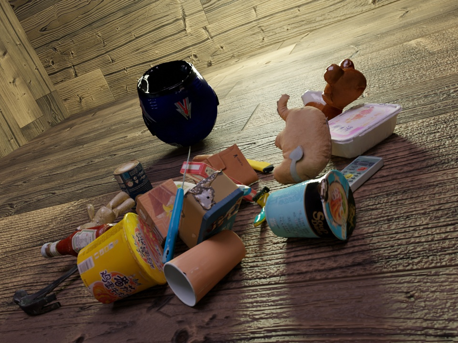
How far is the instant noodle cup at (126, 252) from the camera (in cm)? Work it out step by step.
Endpoints: (89, 292), (157, 238)
True span ≈ 15.0 cm
Span in pixels = √((157 - 89)² + (292 - 238)²) = 87 px
Focal length ≈ 440 px
Distance = focal length · true span / span in pixels = 440 · 15.0 / 87 = 75.9 cm
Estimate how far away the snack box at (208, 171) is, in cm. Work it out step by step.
Endpoints: (182, 165), (255, 193)
True span ≈ 16.1 cm
Span in pixels = √((255 - 182)² + (193 - 165)²) = 78 px
Distance = focal length · true span / span in pixels = 440 · 16.1 / 78 = 90.8 cm
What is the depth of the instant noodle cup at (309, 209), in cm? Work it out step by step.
Endpoints: (264, 206), (355, 206)
True span ≈ 14.8 cm
Span in pixels = 355 - 264 = 91 px
Distance = focal length · true span / span in pixels = 440 · 14.8 / 91 = 71.6 cm
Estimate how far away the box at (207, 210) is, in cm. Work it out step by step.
Endpoints: (178, 228), (243, 191)
True span ≈ 12.8 cm
Span in pixels = √((243 - 178)² + (228 - 191)²) = 75 px
Distance = focal length · true span / span in pixels = 440 · 12.8 / 75 = 75.1 cm
